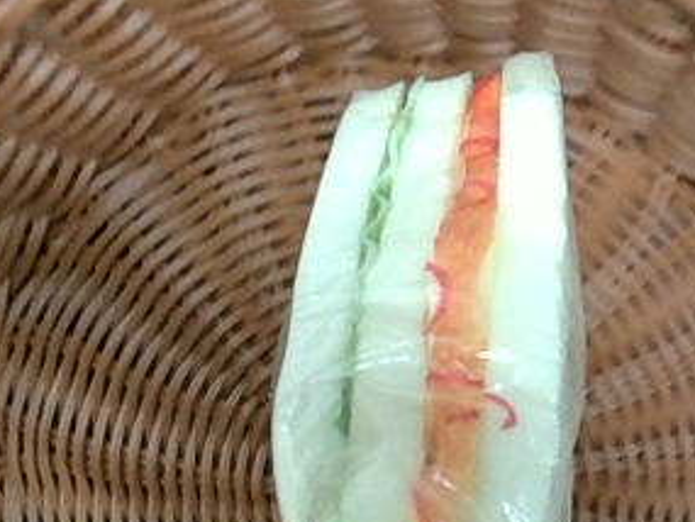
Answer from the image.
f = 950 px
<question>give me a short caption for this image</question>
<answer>Wrapped sandwich in a wicker basket</answer>
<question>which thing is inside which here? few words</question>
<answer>sandwich in the woven basket</answer>
<question>distance the sandwich located at <440, 447> and pixel <676, 518></question>
<answer>12.3 centimeters.</answer>
<question>I need to know if pixel <345, 50> is closer than 60 centimeters to the camera. Answer yes or no.</question>
<answer>Yes.</answer>
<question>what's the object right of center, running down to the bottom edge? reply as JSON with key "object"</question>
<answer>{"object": "sandwich"}</answer>
<question>Pixel <530, 96> is how far from the camera?</question>
<answer>18.3 centimeters.</answer>
